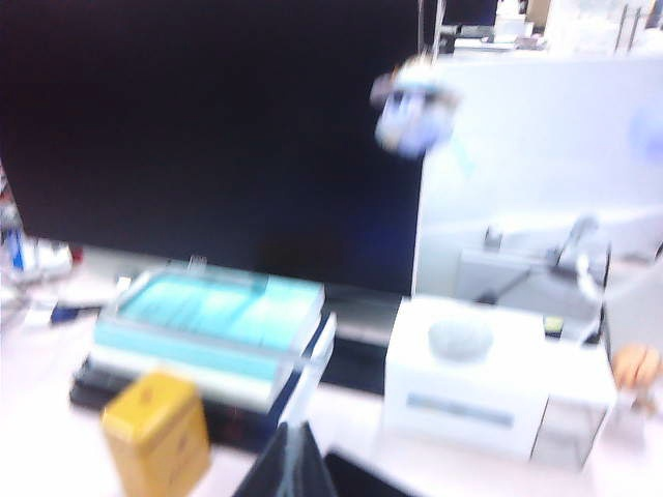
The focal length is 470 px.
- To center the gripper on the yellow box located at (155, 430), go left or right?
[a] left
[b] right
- [a]
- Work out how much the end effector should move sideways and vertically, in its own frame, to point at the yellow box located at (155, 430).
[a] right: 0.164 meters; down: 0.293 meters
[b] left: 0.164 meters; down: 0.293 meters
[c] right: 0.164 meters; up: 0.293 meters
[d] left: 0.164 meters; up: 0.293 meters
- [b]
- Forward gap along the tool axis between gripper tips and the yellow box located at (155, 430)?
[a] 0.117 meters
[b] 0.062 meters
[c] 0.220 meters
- [c]
